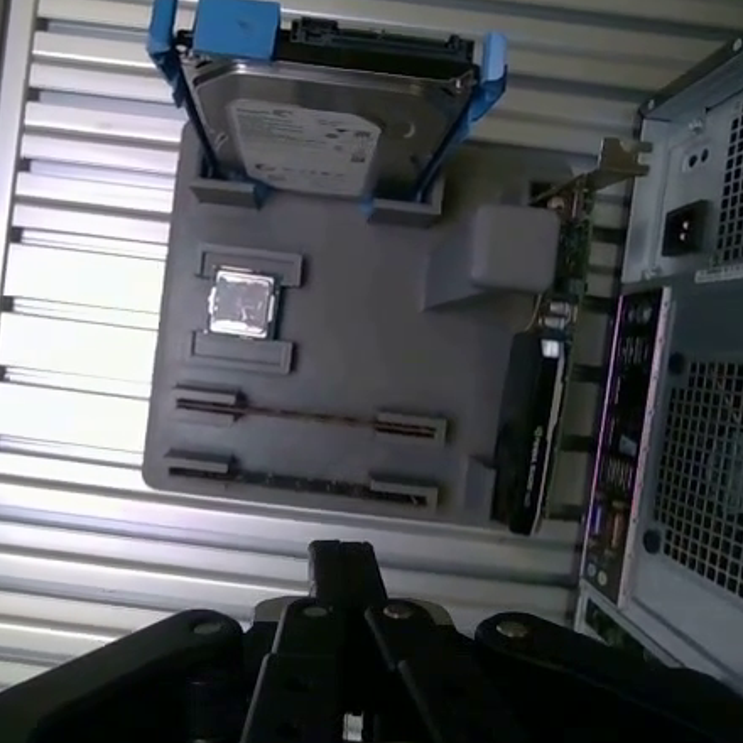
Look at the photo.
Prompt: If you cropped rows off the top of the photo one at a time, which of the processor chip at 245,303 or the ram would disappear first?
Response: The processor chip.

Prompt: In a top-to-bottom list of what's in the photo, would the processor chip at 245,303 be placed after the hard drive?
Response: Yes.

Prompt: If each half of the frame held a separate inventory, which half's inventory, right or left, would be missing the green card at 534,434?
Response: Left.

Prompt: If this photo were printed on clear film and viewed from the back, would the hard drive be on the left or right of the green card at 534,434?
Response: Right.

